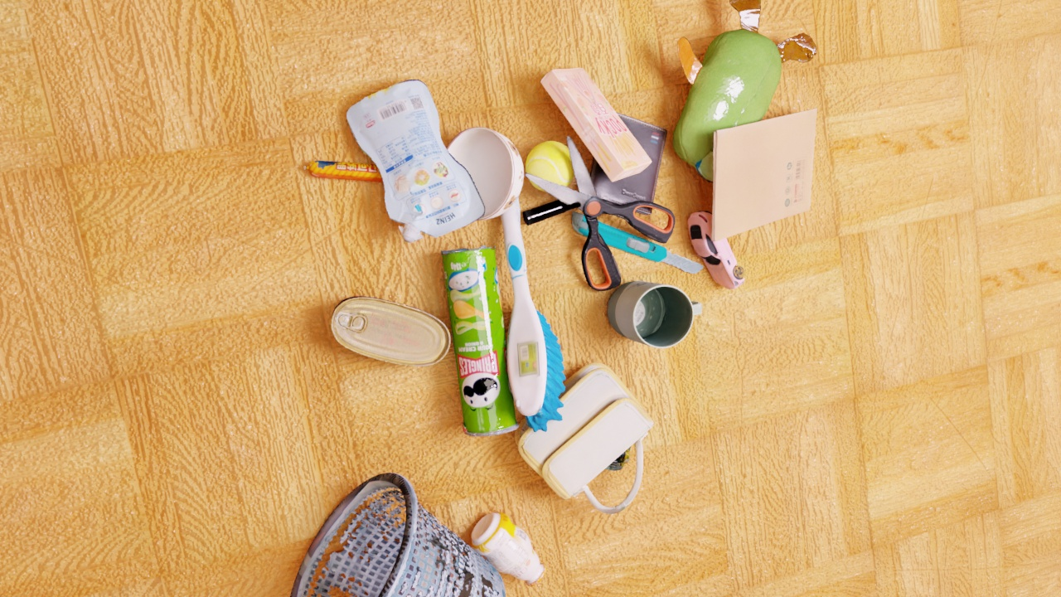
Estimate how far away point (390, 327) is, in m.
0.93
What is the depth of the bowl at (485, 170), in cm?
95.0
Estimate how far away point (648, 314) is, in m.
0.97
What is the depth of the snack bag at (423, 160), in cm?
92.3
